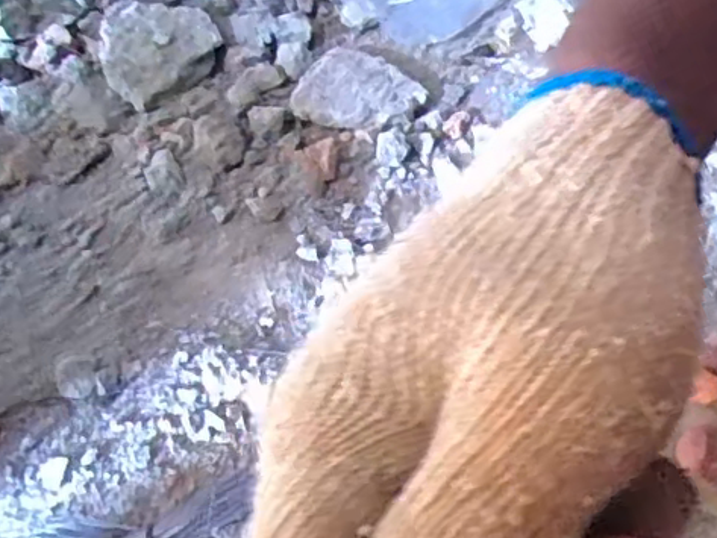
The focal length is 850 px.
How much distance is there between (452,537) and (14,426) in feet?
1.467

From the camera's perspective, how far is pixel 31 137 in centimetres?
63.7

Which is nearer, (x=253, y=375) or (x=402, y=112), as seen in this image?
(x=253, y=375)

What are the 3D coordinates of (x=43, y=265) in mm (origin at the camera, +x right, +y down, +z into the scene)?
(-215, -2, 580)

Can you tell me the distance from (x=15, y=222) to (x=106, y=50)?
0.538ft

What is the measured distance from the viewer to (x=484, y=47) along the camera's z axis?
0.720 metres

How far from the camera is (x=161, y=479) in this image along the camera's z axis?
494 mm

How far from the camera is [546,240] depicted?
15.9 cm

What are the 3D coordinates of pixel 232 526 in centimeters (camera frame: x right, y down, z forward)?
(-6.4, 13.1, 43.7)

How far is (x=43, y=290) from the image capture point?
0.569m

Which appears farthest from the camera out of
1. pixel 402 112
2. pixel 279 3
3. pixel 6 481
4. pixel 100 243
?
pixel 279 3

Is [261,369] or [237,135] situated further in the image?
[237,135]

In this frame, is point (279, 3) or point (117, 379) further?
point (279, 3)

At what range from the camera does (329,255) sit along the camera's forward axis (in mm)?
593

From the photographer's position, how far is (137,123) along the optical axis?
2.136 feet

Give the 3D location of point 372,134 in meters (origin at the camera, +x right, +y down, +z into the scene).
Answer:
(0.010, -0.103, 0.648)

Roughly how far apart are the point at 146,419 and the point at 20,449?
0.074 metres

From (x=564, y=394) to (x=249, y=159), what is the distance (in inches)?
20.74

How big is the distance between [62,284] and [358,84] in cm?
26.8

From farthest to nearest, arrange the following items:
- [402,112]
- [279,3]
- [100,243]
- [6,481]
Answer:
[279,3] > [402,112] > [100,243] > [6,481]

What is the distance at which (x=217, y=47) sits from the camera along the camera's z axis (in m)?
0.688

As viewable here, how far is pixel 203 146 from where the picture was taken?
631mm

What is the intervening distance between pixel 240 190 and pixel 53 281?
14.4 centimetres
